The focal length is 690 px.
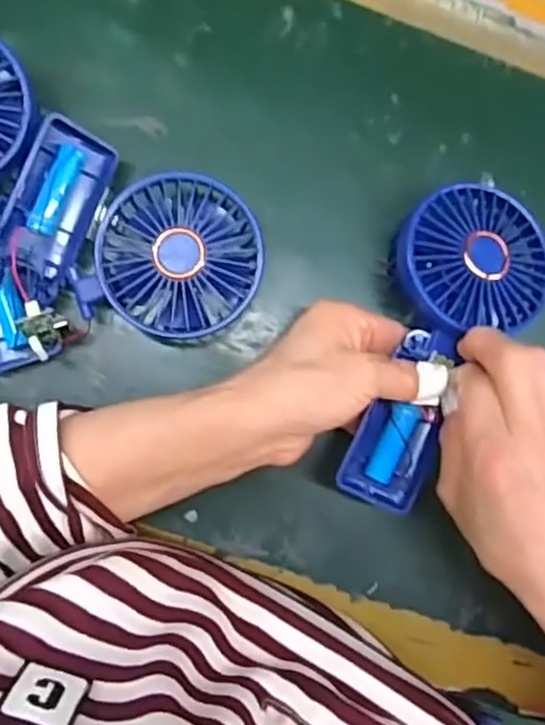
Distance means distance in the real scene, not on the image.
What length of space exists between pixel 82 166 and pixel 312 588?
272 millimetres

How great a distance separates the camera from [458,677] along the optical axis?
416 millimetres

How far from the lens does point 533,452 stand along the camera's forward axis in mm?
309

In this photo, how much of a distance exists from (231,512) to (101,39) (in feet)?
0.928

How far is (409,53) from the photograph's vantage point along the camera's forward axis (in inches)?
16.17

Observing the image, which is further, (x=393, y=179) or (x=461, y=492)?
(x=393, y=179)

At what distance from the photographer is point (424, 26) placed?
40.9 cm

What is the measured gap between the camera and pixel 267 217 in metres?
0.409

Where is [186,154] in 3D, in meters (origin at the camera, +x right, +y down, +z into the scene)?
(-0.050, -0.123, 0.405)

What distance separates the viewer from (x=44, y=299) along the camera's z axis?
14.74 inches

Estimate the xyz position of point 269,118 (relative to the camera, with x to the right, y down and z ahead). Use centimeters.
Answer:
(-0.2, -14.6, 41.0)

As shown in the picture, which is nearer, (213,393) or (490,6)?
(213,393)

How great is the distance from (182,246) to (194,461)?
0.371 feet

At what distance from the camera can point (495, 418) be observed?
1.033 feet

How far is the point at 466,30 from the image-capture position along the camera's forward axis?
41.2 cm

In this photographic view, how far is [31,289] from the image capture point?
1.221 ft

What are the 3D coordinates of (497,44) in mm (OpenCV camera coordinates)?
(137, -194, 414)

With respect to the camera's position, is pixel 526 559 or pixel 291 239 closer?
pixel 526 559

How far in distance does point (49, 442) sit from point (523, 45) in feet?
1.172

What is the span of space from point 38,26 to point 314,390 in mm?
266

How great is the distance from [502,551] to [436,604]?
0.103m
